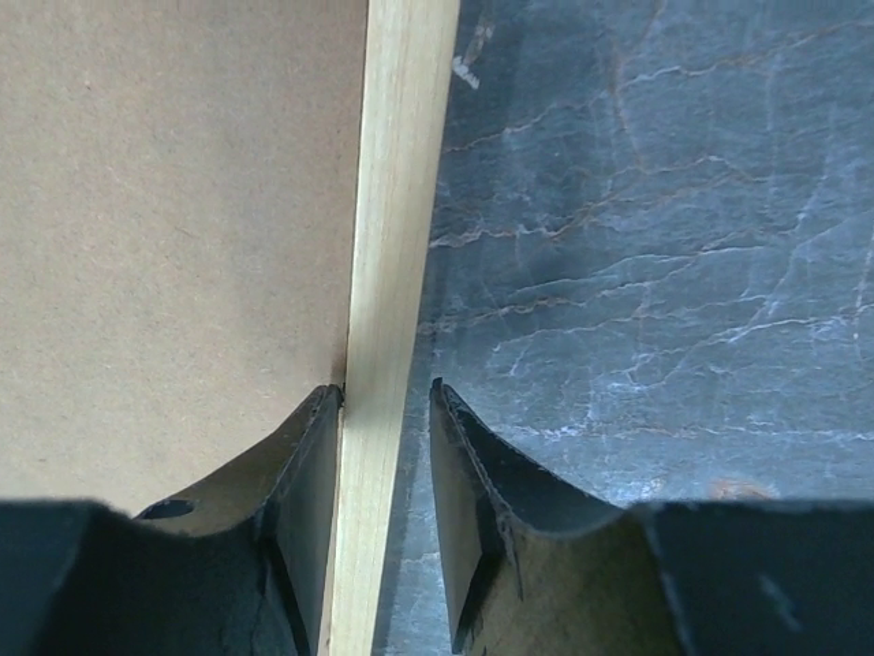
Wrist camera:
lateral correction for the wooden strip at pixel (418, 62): 0.7 cm right
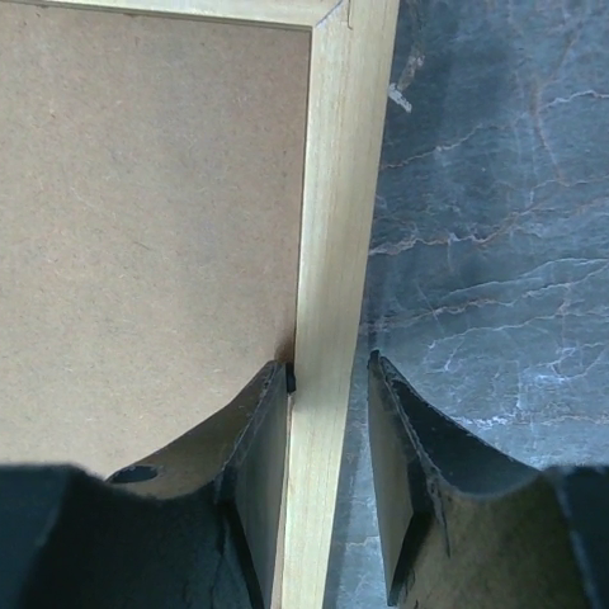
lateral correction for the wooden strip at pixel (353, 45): 0.6 cm right
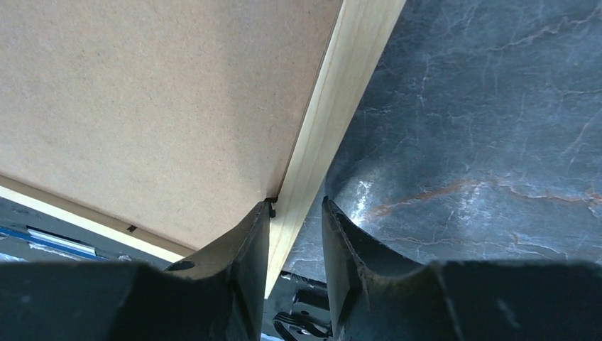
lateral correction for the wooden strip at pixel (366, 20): 2.2 cm right
